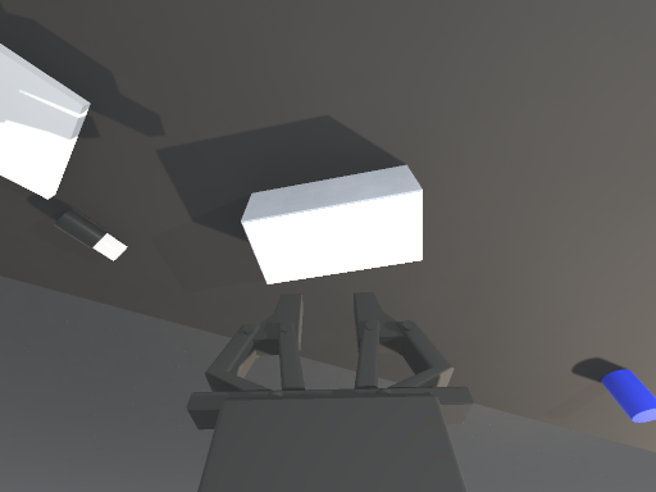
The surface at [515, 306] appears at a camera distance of 26.4 cm.
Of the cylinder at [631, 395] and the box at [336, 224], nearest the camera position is the box.
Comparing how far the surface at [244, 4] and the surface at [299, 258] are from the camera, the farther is the surface at [299, 258].
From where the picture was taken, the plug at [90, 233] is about 19.4 cm away.
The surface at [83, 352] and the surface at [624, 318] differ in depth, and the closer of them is the surface at [624, 318].
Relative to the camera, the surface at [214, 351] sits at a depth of 134.7 cm.
